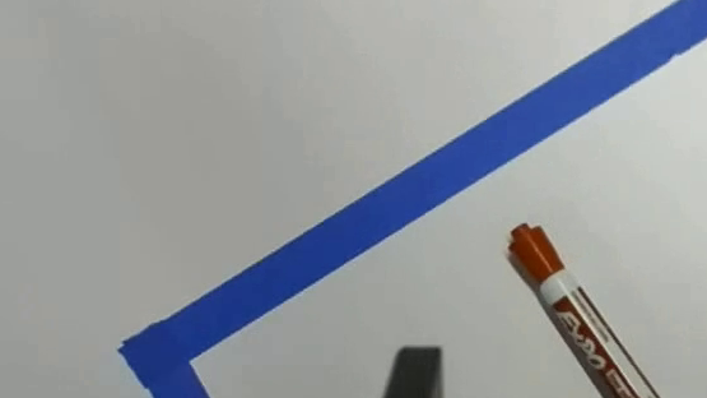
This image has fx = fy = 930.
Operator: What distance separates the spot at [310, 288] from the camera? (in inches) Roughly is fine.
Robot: About 18 inches.
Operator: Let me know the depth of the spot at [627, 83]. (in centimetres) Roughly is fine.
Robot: About 44 centimetres.
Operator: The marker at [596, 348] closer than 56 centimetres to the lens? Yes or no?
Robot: yes
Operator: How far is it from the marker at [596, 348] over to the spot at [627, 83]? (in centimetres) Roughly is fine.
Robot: Best guess: 13 centimetres.
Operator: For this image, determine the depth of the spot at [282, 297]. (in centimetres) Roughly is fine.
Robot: About 46 centimetres from the camera.
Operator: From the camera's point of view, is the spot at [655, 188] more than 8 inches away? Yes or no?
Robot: yes
